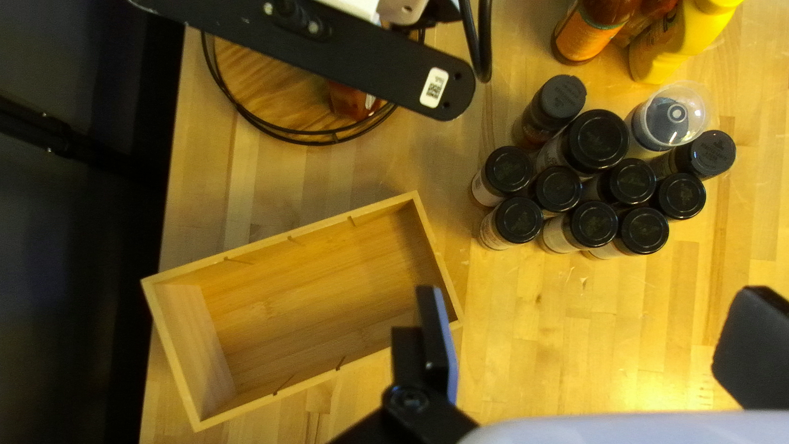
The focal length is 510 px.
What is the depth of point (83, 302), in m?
0.685
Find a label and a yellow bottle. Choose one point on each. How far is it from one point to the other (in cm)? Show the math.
Label: at (436, 82), depth ≈ 25.8 cm
Yellow bottle: at (677, 36), depth ≈ 48.6 cm
Difference in the image plane ≈ 29.2 cm
Depth difference = 48.6 - 25.8 = 22.8 cm
Total distance = √(difference in the image plane² + depth difference²) = √(29.2² + 22.8²) = 37.0 cm
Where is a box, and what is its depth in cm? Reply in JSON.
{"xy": [282, 308], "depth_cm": 57.2}
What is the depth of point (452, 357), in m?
0.114
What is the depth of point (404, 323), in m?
0.568
